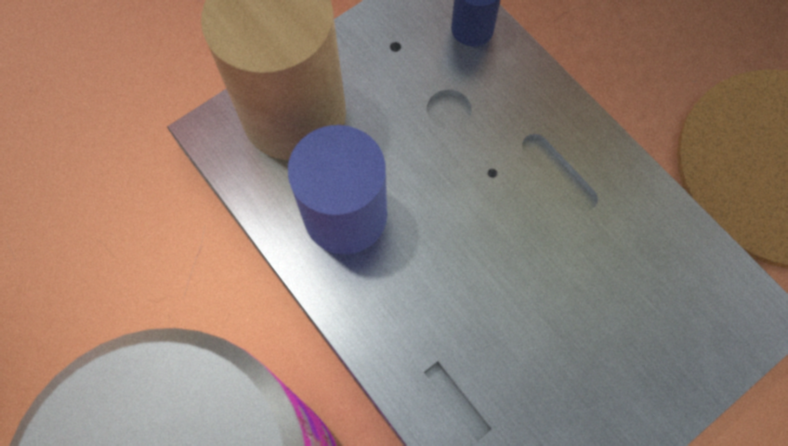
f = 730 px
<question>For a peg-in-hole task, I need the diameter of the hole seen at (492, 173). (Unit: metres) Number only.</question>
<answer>0.004</answer>
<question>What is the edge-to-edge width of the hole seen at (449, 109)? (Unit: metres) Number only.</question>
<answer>0.019</answer>
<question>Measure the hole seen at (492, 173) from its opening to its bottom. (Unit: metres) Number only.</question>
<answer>0.007</answer>
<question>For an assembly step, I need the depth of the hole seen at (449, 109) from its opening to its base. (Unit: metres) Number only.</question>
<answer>0.004</answer>
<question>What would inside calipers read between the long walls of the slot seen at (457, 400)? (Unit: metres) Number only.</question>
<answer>0.007</answer>
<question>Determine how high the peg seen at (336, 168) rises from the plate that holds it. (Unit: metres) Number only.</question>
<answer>0.043</answer>
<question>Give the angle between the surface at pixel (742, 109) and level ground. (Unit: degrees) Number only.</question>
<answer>0</answer>
